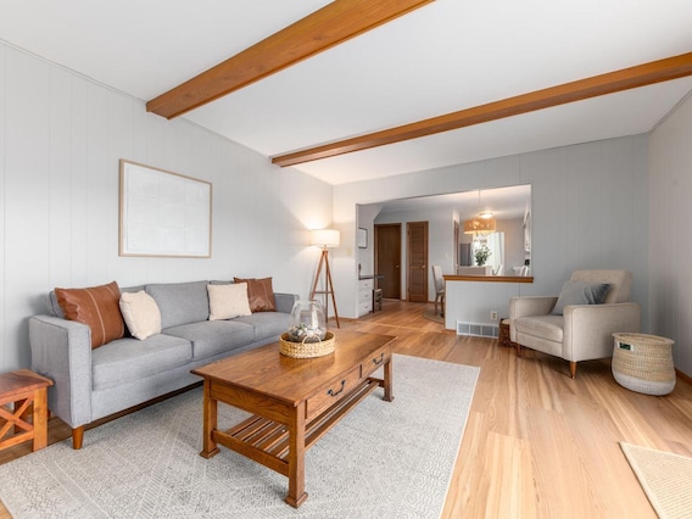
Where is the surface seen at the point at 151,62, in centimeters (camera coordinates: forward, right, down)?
(223, -139, -140)

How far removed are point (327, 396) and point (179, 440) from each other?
0.95m

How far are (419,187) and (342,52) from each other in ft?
9.27

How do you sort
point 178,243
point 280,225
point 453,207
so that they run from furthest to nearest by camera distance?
point 453,207 → point 280,225 → point 178,243

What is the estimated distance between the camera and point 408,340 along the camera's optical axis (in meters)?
4.00

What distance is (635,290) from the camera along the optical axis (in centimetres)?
338

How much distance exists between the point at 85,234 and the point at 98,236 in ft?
0.27

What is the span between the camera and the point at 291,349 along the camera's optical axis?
70.4 inches

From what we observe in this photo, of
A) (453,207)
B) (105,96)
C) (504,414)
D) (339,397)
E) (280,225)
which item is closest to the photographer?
(339,397)

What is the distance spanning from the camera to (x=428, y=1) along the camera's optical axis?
154 centimetres

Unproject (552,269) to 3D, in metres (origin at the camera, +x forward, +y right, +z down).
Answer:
(3.77, 2.53, 0.13)

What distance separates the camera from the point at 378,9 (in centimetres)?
163

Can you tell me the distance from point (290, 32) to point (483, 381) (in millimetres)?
2918

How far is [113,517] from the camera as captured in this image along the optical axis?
1.23 meters

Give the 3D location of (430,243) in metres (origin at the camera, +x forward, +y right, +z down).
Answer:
(7.64, 2.10, -0.40)

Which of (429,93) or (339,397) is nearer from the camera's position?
(339,397)

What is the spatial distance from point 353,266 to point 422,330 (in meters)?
1.53

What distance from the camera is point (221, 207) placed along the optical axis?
3.52 meters

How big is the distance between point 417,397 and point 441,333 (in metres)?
2.25

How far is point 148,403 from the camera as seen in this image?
7.13 ft

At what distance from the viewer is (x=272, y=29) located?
6.24 feet

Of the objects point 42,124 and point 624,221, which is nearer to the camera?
point 42,124

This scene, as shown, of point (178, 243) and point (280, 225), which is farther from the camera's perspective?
point (280, 225)
